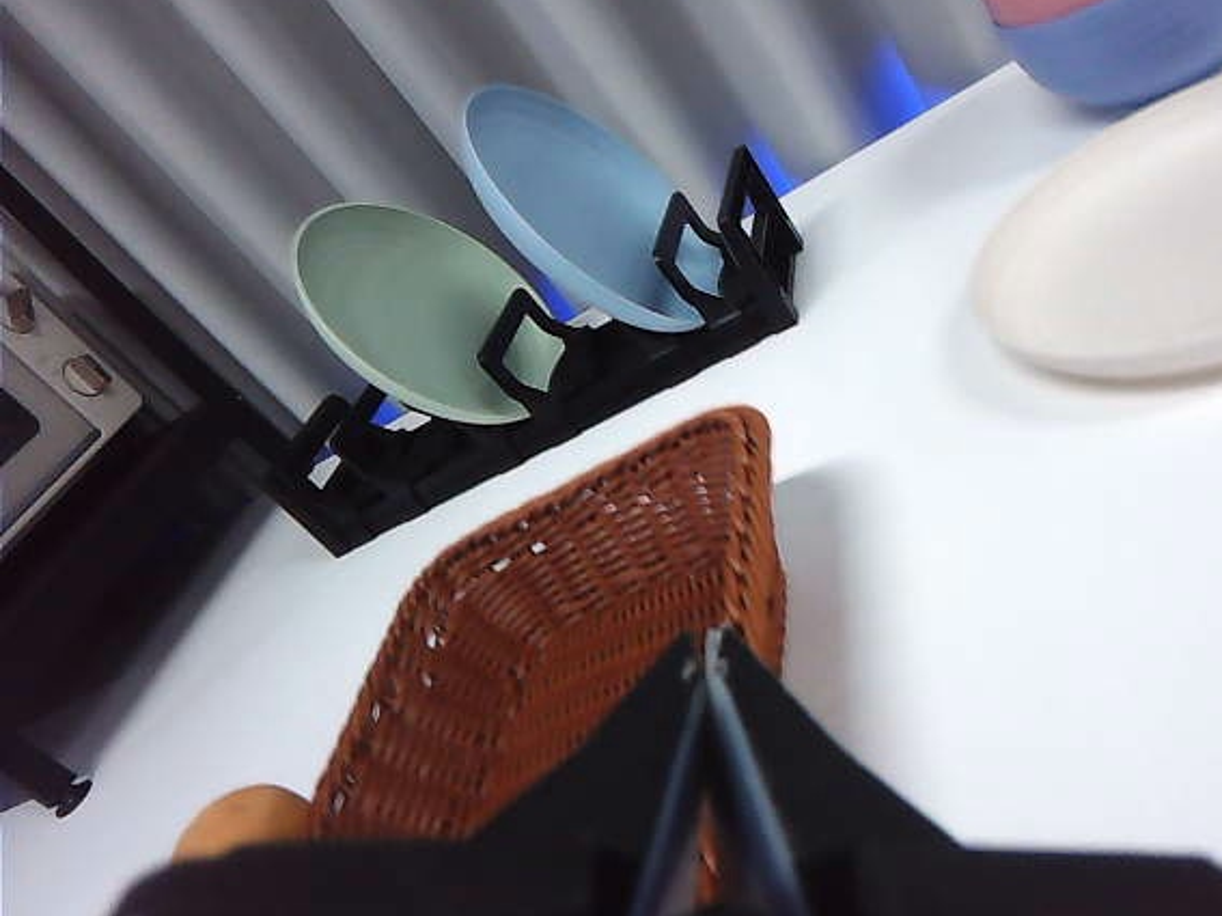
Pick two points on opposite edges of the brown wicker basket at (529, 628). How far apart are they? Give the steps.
Physical size: about 19.8 cm
Edge pixels: (330, 758), (773, 522)
Apparent size = sqrt((773 - 330)^2 + (758 - 522)^2) = 502 px
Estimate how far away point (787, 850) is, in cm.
7.8
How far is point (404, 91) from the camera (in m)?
0.765
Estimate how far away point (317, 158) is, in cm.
79.7
